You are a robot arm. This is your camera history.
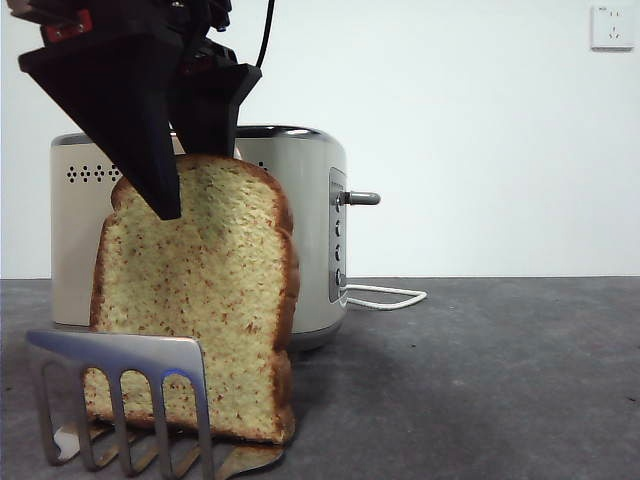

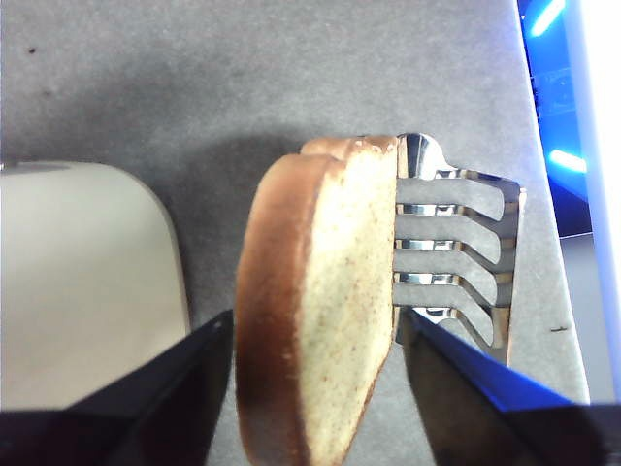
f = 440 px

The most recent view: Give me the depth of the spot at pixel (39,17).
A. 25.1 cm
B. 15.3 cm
A.
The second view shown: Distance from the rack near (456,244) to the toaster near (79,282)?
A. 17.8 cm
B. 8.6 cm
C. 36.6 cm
A.
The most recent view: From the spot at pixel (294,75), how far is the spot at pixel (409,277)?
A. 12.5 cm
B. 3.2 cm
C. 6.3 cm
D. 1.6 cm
A.
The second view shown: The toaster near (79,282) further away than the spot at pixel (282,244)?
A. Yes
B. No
A.
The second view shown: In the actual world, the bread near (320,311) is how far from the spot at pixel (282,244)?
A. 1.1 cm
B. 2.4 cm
B.
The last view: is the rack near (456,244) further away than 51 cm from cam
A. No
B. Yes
A.
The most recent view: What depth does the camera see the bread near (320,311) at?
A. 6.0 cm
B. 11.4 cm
B.
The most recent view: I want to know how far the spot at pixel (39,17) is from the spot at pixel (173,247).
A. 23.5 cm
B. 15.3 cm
B.
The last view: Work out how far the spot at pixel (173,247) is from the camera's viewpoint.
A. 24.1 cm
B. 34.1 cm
A.
